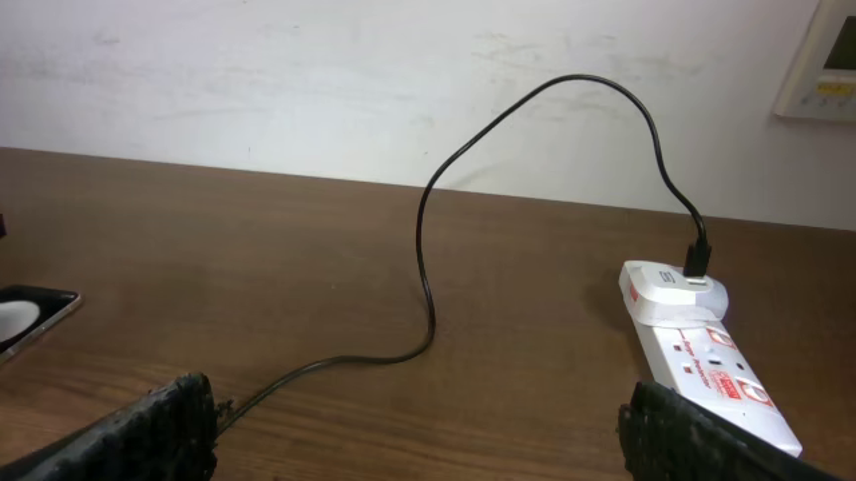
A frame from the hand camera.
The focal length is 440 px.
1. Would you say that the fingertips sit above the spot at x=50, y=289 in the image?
No.
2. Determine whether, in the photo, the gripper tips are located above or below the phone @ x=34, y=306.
The gripper tips appear below the phone @ x=34, y=306 in the photo.
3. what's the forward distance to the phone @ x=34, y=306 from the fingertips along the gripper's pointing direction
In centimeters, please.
Roughly 23.1 cm.
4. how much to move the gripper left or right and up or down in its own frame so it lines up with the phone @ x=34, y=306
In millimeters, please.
It's 330 mm to the left and 131 mm down.
